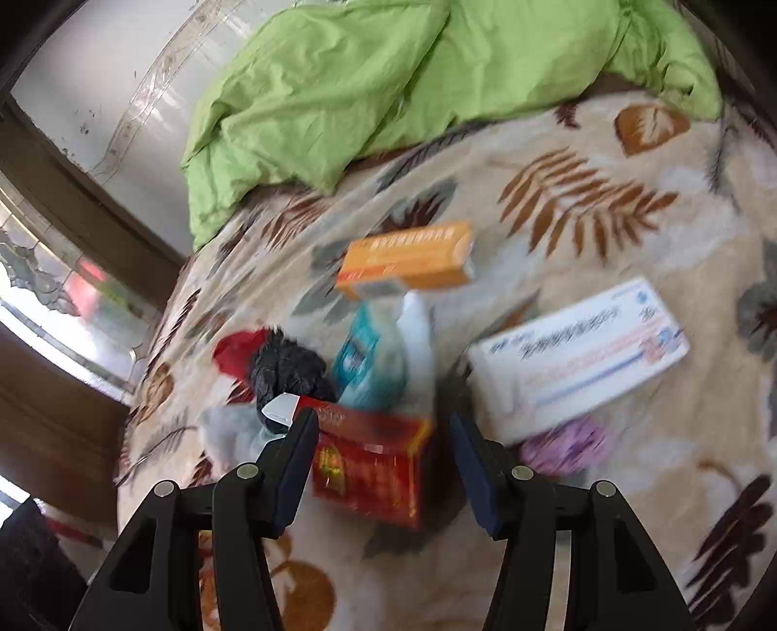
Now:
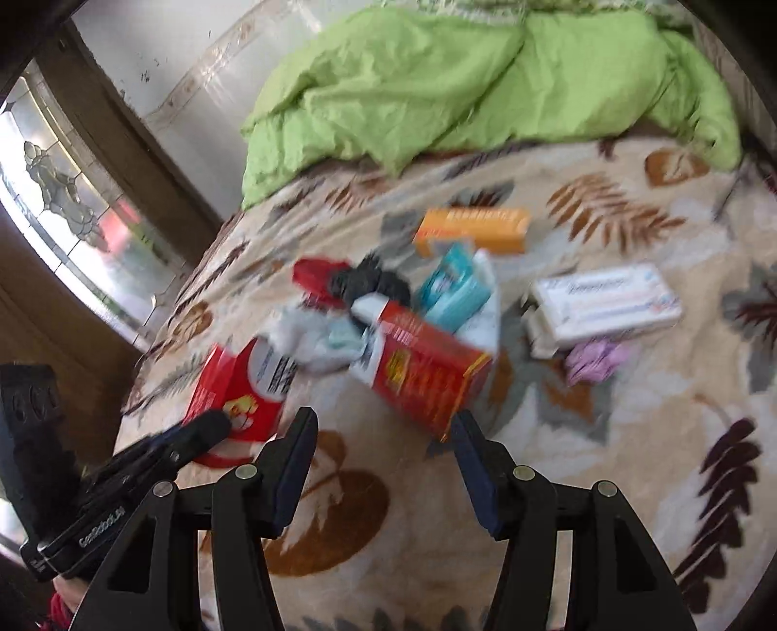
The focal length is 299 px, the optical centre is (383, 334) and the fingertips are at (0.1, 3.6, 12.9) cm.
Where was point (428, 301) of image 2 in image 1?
[341, 384]
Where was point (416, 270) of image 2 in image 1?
[343, 320]
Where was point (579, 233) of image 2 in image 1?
[541, 240]
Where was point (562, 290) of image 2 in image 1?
[510, 356]
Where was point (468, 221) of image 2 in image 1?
[395, 251]
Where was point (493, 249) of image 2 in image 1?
[427, 285]
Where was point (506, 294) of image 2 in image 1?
[447, 346]
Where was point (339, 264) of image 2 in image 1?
[258, 335]
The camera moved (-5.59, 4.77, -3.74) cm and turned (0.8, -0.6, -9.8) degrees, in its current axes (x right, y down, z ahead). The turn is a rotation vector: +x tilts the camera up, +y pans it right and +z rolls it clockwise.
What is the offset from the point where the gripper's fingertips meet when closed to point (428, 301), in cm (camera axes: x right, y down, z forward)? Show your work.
Match in image 1: (341, 384)
Lens distortion: small
Corrected for the turn = (341, 384) rotated by (-0.8, 0.6, 9.8) degrees = (336, 381)
Parallax in x = 336 - 428 = -92 px
Pixels from centre = 336 - 383 = -47 px
Depth = (focal length * move right - pixels from centre * move ahead) / parallax = (299 * (-5.59) - (-47) * (-3.74)) / (-92) = (-1671.41 - 175.78) / (-92) = -1847.19 / (-92) = 20.1 cm
Right of the camera = (x - centre x) * depth / focal length = (428 - 383) * 20.1 / 299 = 3.0 cm
Down from the camera = (y - centre y) * depth / focal length = (301 - 334) * 20.1 / 299 = -2.2 cm
From the fingertips = (right, down, depth) - fingertips = (3.0, -2.2, 20.1) - (0.1, 3.6, 12.9) = (2.9, -5.8, 7.2) cm
If I closed now, would that point be between the fingertips? no
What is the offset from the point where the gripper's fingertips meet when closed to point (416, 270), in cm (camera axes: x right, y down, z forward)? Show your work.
Match in image 1: (343, 320)
Lens distortion: small
Corrected for the turn = (343, 320) rotated by (-0.8, 0.6, 9.8) degrees = (349, 318)
Parallax in x = 349 - 416 = -67 px
Pixels from centre = 349 - 383 = -34 px
Depth = (focal length * move right - pixels from centre * move ahead) / parallax = (299 * (-5.59) - (-34) * (-3.74)) / (-67) = (-1671.41 - 127.16) / (-67) = -1798.57 / (-67) = 26.8 cm
Right of the camera = (x - centre x) * depth / focal length = (416 - 383) * 26.8 / 299 = 3.0 cm
Down from the camera = (y - centre y) * depth / focal length = (270 - 334) * 26.8 / 299 = -5.7 cm
From the fingertips = (right, down, depth) - fingertips = (3.0, -5.7, 26.8) - (0.1, 3.6, 12.9) = (2.9, -9.3, 13.9) cm
If I closed now, would that point be between the fingertips? no
